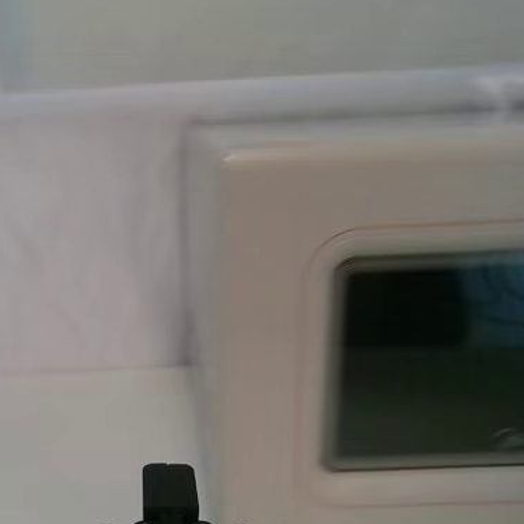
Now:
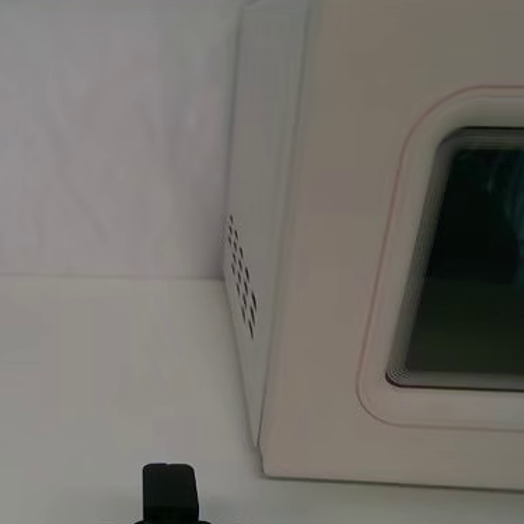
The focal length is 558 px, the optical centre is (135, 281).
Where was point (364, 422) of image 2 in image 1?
[310, 505]
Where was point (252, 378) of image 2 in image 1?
[213, 469]
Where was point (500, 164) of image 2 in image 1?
[387, 283]
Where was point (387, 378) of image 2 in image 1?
[322, 465]
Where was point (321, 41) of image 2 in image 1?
[228, 201]
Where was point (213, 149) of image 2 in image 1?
[171, 249]
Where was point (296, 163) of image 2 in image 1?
[221, 293]
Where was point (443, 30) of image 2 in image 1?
[321, 187]
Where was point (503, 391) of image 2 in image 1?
[425, 468]
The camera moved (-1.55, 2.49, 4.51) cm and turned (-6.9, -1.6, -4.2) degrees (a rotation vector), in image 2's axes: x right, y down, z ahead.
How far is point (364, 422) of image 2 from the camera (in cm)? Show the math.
In image 1: (310, 505)
Lens distortion: small
Without the rotation = (310, 505) rotated by (6.9, 1.6, 4.2) degrees = (306, 444)
Disparity in x = 306 - 364 = -58 px
Pixels from centre = 306 - 135 = 171 px
Depth = (focal length * move right - pixels from centre * move ahead) / disparity = (558 * (-1.55) - 171 * 4.51) / (-58) = (-864.9 - 771.21) / (-58) = -1636.11 / (-58) = 28.2 cm
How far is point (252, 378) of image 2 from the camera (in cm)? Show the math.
In image 1: (213, 469)
Lens distortion: small
Without the rotation = (213, 469) rotated by (6.9, 1.6, 4.2) degrees = (215, 403)
Disparity in x = 215 - 252 = -37 px
Pixels from centre = 215 - 135 = 80 px
Depth = (focal length * move right - pixels from centre * move ahead) / disparity = (558 * (-1.55) - 80 * 4.51) / (-37) = (-864.9 - 360.8) / (-37) = -1225.7 / (-37) = 33.1 cm
